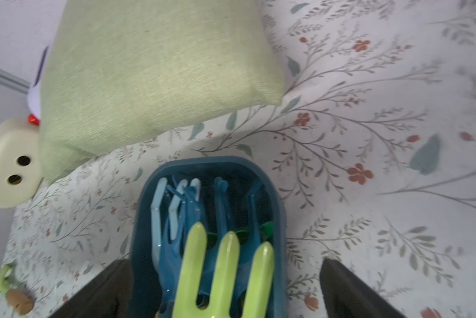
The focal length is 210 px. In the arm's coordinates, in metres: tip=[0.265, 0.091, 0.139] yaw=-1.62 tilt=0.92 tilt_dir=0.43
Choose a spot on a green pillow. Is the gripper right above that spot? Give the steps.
Green pillow: at (161, 58)
Spot straight below the gripper: (275, 257)
Gap right in the image: about -0.084 m
Gap up in the image: about 0.166 m
Image right, in the arm's axes = (cos(yaw), sin(yaw)) = (cos(-1.62), sin(-1.62)) = (-0.049, -0.999)
Image up, in the arm's axes = (-sin(yaw), cos(yaw)) = (0.999, -0.049)
Move = gap right * image right + gap up * image up = -0.084 * (-0.049, -0.999) + 0.166 * (0.999, -0.049) = (0.170, 0.076) m
New position = tip + move = (0.265, 0.091) + (0.170, 0.076) = (0.435, 0.167) m
Distance to move = sqrt(0.170^2 + 0.076^2) = 0.186 m
Lined up (within 0.02 m)? 0.186 >= 0.02, so no
